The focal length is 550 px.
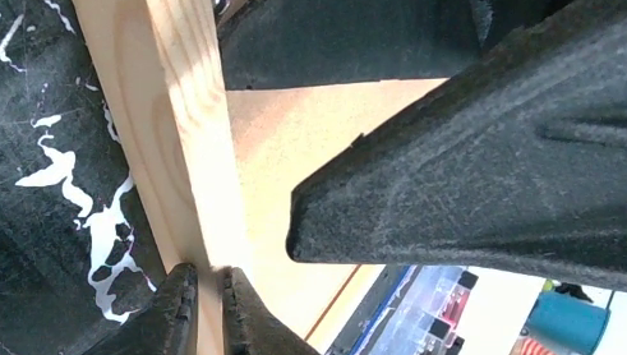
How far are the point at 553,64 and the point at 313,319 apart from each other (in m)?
0.222

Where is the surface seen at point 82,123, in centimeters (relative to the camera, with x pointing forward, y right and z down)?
(10.5, -4.6, -1.1)

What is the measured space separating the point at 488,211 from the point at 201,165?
5.7 cm

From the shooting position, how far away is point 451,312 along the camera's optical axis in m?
1.026

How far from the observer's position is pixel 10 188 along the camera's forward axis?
95mm

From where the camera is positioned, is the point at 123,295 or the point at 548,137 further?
the point at 123,295

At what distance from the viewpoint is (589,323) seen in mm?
2445

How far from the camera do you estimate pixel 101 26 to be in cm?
9.2

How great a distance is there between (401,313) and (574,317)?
7.029 ft

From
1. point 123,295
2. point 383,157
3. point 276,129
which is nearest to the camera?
point 383,157

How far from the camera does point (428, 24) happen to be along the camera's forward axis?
0.437 feet

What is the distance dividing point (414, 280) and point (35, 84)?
508 millimetres

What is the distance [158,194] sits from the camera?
122 millimetres

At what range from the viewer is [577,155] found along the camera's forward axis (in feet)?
0.250

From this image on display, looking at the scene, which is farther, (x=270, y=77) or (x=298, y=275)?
(x=298, y=275)

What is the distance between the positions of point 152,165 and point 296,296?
141 mm

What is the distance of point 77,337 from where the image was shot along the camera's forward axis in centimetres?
12.9

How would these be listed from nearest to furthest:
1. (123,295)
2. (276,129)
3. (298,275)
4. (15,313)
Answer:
(15,313), (123,295), (276,129), (298,275)

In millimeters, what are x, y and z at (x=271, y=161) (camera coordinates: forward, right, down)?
(174, -14, -5)

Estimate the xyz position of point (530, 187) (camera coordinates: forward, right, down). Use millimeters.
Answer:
(77, 28, 1)

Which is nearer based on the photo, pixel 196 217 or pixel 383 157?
pixel 383 157

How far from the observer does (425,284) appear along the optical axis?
2.155 ft

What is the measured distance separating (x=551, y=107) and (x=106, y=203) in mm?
90
